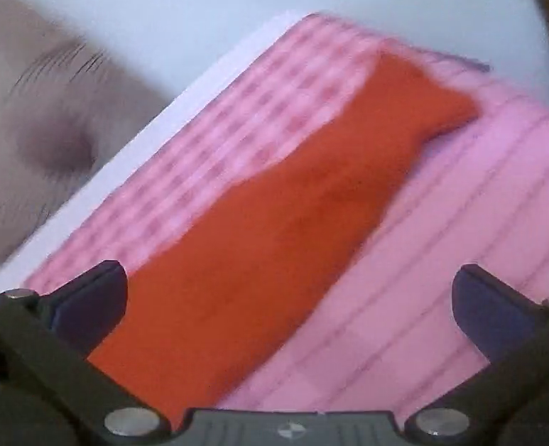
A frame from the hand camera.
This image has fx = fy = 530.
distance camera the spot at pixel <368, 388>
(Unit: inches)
Somewhere near 6 inches.
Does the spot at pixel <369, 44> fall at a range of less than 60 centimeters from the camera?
yep
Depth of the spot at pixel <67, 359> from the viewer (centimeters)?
The spot at pixel <67, 359> sits about 7 centimeters away.
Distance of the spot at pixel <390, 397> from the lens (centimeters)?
It's 15 centimeters away.
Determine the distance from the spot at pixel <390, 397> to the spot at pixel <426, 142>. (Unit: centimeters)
It comes to 10 centimeters.
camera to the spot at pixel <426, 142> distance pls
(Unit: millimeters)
The depth is 205 millimeters.
